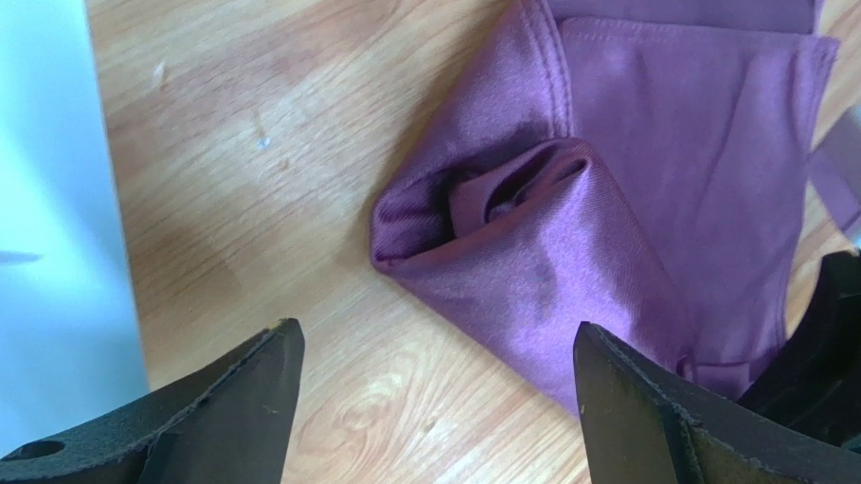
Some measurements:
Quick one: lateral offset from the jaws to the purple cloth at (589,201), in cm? From here, 4.5 centimeters right.
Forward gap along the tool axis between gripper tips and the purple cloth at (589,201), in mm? I'd say 50 millimeters.
